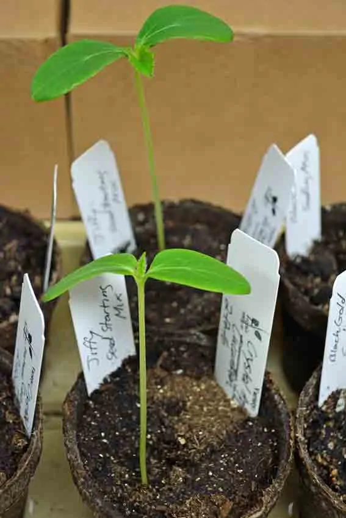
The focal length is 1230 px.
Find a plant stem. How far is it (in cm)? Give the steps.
Position in the image: (142, 384)
Endpoints: (140, 278), (144, 485)
Size in pixels = √((144 − 140)² + (485 − 278)²) = 207 px
Actual size ≈ 6.9 cm
Depth = focal length × actual size / size in pixels = 1230 × 6.9 / 207 = 41.0 cm
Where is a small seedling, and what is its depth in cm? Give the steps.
Position in the image: (141, 62)
Endpoints: (38, 100), (203, 11)
Size in pixels = √((203 − 38)² + (100 − 11)²) = 187 px
Actual size ≈ 6.4 cm
Depth = focal length × actual size / size in pixels = 1230 × 6.4 / 187 = 42.1 cm
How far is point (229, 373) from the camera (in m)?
0.462
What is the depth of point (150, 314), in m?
0.497
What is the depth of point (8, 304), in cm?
49.3
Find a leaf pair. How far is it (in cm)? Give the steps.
Position in the image: (162, 270)
Endpoints: (44, 294), (242, 276)
Size in pixels = √((242 − 44)² + (294 − 276)²) = 199 px
Actual size ≈ 6.2 cm
Depth = focal length × actual size / size in pixels = 1230 × 6.2 / 199 = 38.3 cm
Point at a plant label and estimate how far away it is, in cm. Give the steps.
Position in the image: (248, 322)
Endpoints: (240, 403), (255, 240)
Size in pixels = √((255 − 240)² + (403 − 240)²) = 164 px
Actual size ≈ 5.8 cm
Depth = focal length × actual size / size in pixels = 1230 × 5.8 / 164 = 43.5 cm
